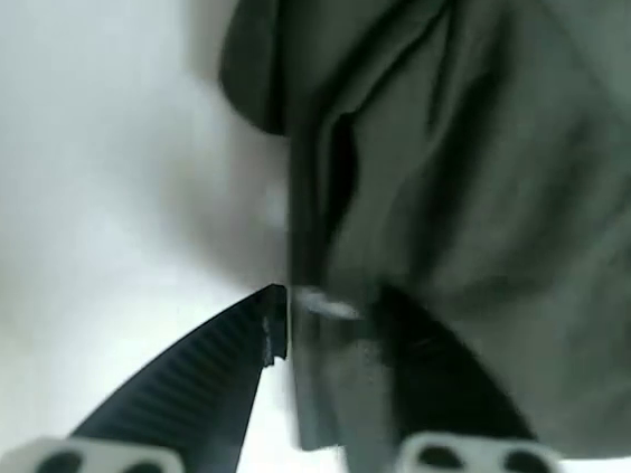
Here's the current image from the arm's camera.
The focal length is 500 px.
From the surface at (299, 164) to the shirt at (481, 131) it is 4 centimeters.
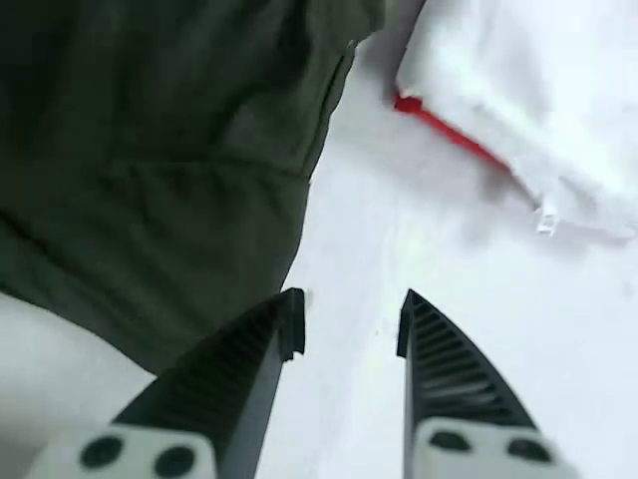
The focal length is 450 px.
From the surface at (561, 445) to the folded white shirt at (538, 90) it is 19 centimeters.
